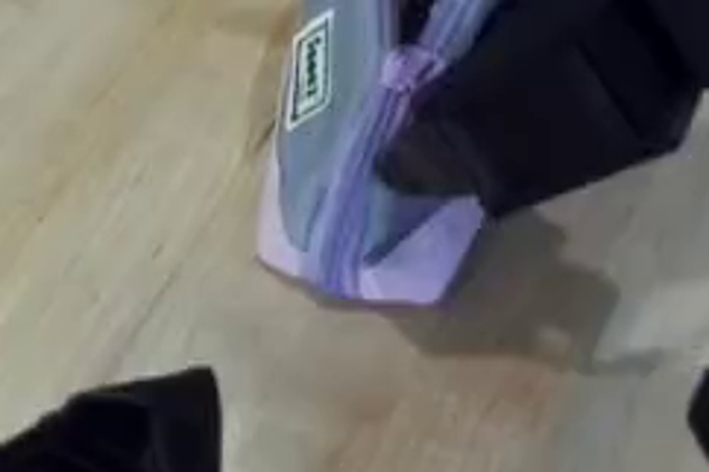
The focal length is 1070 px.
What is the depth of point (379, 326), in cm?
37.8
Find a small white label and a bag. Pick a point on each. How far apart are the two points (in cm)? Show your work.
Small white label: pixel (312, 63), depth ≈ 36.8 cm
Bag: pixel (370, 241), depth ≈ 34.7 cm
Gap across the image ≈ 6.5 cm
Depth gap = 36.8 - 34.7 = 2.1 cm
Straight-line distance = sqrt(gap across the image^2 + depth gap^2) = sqrt(6.5^2 + 2.1^2) = 6.8 cm
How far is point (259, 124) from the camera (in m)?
0.42
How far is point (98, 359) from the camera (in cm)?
37.8
